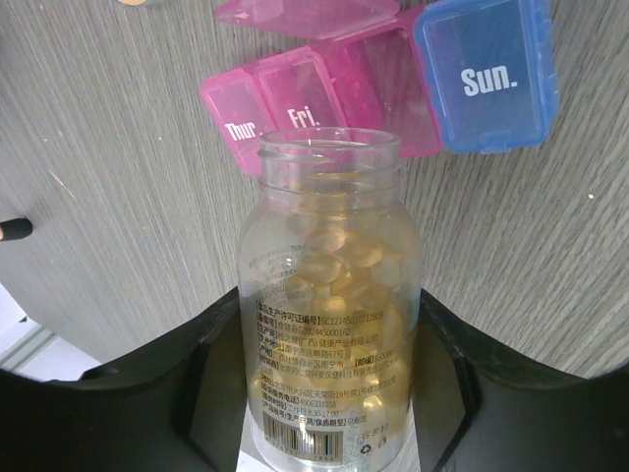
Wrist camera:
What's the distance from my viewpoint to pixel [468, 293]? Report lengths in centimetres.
18.4
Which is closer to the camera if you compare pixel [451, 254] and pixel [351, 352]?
pixel [351, 352]
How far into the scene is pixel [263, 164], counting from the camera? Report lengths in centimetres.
9.9
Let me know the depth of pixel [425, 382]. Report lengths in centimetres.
10.6
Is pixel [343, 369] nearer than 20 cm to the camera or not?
Yes.
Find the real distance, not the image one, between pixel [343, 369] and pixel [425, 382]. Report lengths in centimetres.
2.3
